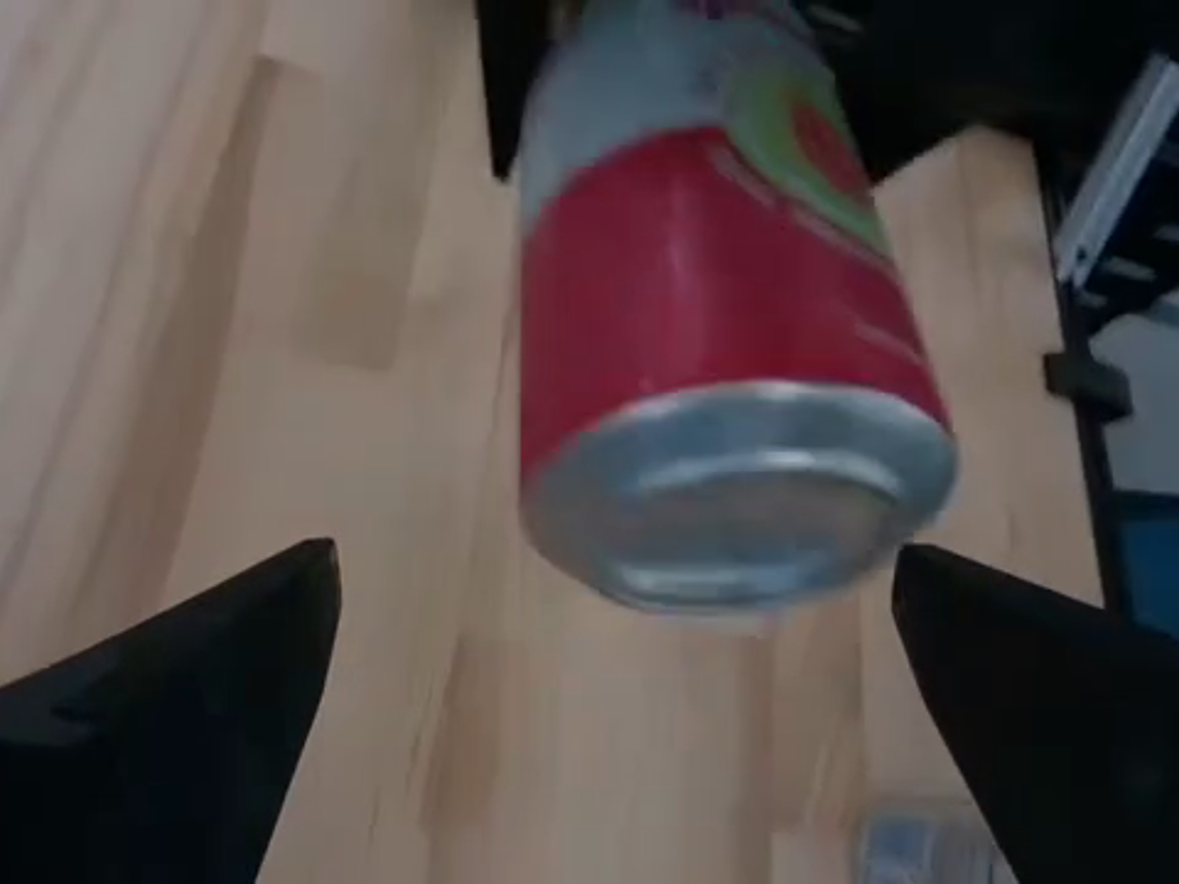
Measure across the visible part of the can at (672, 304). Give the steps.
Physical span ≈ 5.7 cm
Edge pixels: (522, 306), (908, 303)
Apparent span = √((908 - 522)² + (306 - 303)²) = 386 px
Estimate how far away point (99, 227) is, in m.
0.33
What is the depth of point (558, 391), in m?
0.11
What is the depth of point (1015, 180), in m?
0.52
